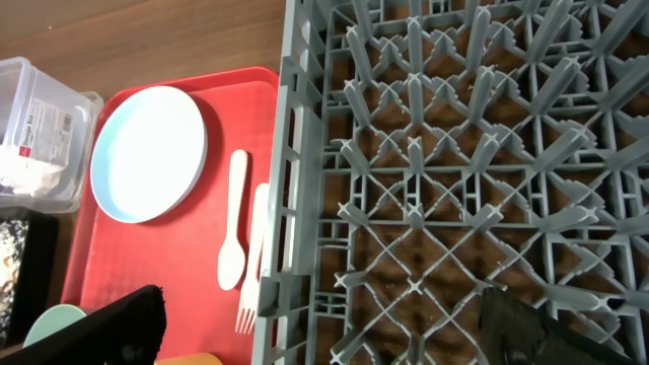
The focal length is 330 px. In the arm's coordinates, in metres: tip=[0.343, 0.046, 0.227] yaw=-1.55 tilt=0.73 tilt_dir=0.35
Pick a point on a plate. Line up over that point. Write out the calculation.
Plate: pixel (148, 152)
Going straight down, the gripper lands at: (391, 278)
Error right in the picture ≈ -0.314 m
Error up in the picture ≈ 0.159 m
Picture right, in the arm's axes = (cos(yaw), sin(yaw)) = (cos(-1.55), sin(-1.55)) = (0.021, -1.000)
Picture up, in the arm's axes = (-sin(yaw), cos(yaw)) = (1.000, 0.021)
Move = error right × picture right + error up × picture up = -0.314 × (0.021, -1.000) + 0.159 × (1.000, 0.021) = (0.152, 0.317) m
Goal = tip + move = (0.343, 0.046) + (0.152, 0.317) = (0.495, 0.363) m
Length of the move = √(0.152² + 0.317²) = 0.352 m
Lined up to begin with (within 0.02 m)? 0.352 ≥ 0.02, so no
